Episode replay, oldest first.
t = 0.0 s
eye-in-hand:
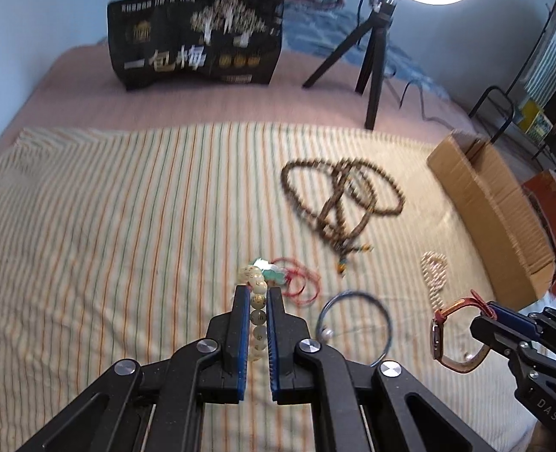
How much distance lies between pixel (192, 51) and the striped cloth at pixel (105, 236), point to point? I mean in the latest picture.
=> The segment joining pixel (192, 51) and the striped cloth at pixel (105, 236) has a length of 26.0 centimetres.
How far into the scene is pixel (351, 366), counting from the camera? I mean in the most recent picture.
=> The range from the camera to pixel (351, 366) is 7.5 centimetres.
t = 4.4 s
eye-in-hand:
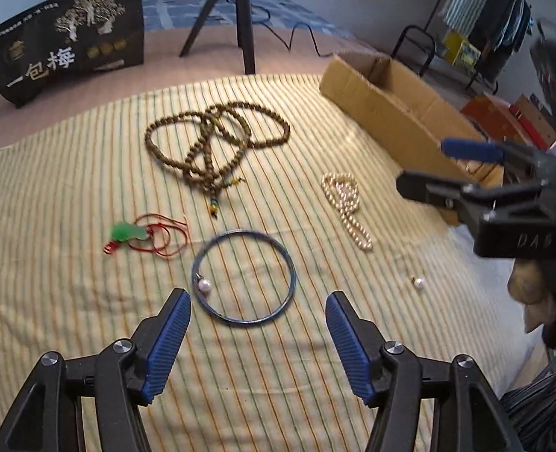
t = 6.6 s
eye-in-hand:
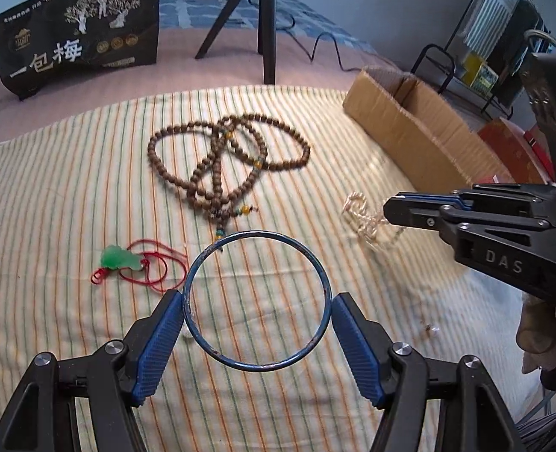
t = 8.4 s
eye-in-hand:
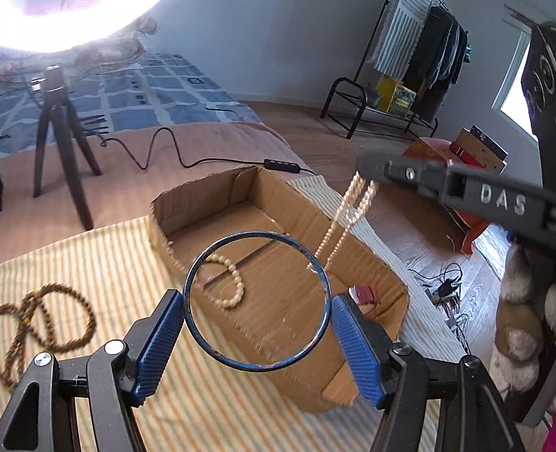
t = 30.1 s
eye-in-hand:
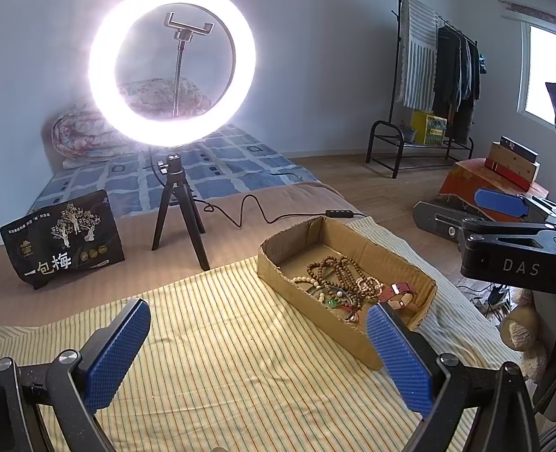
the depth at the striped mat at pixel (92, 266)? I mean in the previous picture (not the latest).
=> The z-distance from the camera to the striped mat at pixel (92, 266) is 23.1 centimetres.
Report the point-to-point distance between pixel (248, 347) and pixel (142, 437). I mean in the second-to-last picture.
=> The straight-line distance between pixel (248, 347) and pixel (142, 437) is 12.4 centimetres.
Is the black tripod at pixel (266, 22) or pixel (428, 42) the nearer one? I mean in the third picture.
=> Weighing the black tripod at pixel (266, 22) against pixel (428, 42) for camera distance, the nearer is the black tripod at pixel (266, 22).
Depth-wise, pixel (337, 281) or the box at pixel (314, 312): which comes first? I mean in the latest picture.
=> Checking pixel (337, 281) against the box at pixel (314, 312), the one with less depth is the box at pixel (314, 312).
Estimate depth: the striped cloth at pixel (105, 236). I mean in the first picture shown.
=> Measured from the camera, the striped cloth at pixel (105, 236) is 19.6 centimetres away.
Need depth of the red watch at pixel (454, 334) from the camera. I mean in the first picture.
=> Along the camera's viewing axis, the red watch at pixel (454, 334) is 22.6 centimetres out.
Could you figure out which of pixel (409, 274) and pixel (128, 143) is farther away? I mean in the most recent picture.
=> Comparing pixel (409, 274) with pixel (128, 143), the object at greater depth is pixel (128, 143).
